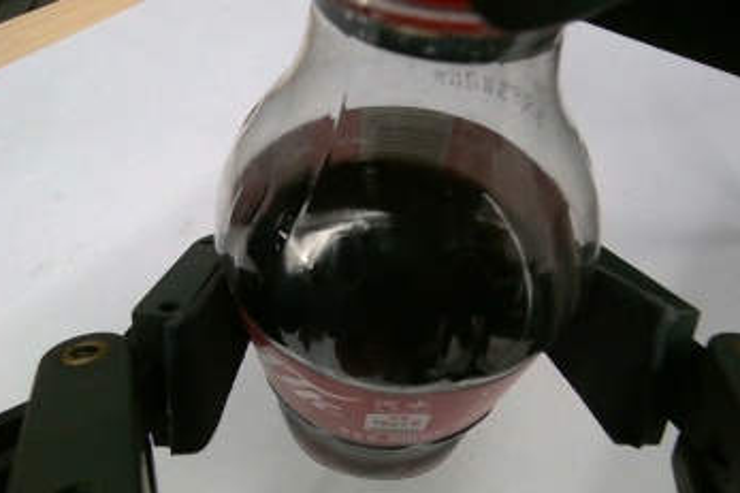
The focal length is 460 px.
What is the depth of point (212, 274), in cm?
8.8
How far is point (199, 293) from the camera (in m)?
0.081
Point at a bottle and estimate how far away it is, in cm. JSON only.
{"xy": [406, 214], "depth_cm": 6.6}
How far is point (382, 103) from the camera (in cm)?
6.2
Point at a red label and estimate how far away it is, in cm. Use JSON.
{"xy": [372, 417], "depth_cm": 8.1}
